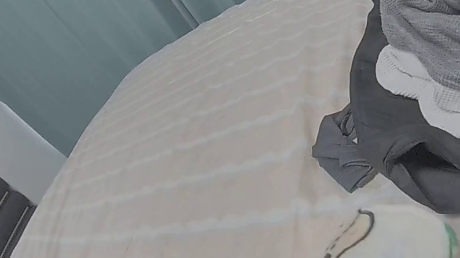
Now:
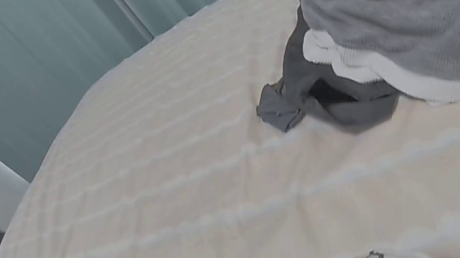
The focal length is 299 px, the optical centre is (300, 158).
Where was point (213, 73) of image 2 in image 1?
[259, 80]
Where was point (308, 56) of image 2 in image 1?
[383, 82]
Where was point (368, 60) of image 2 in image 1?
out of view
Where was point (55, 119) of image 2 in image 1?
[94, 98]
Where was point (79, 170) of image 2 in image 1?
[105, 171]
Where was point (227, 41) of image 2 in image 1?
[278, 41]
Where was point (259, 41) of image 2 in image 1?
[316, 47]
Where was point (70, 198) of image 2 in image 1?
[92, 204]
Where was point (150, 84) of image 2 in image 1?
[188, 80]
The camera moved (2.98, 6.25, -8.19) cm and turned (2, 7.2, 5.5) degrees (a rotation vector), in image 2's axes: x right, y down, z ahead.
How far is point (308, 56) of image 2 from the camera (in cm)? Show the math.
In image 1: (383, 82)
Lens distortion: small
Corrected for the turn = (383, 82) rotated by (-2, -7.2, -5.5) degrees = (336, 89)
Disparity in y = 89 − 56 = 33 px
Pixels from centre = 89 − 158 = -69 px
Depth = (focal length × move down − pixels from centre × move ahead) / disparity = (299 × 6.25 − (-69) × (-8.19)) / 33 = (1868.75 − 565.11) / 33 = 1303.64 / 33 = 39.5 cm
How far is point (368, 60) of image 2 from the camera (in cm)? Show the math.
In image 1: out of view, so can't triangulate
Depth by eye ≈ 30.4 cm
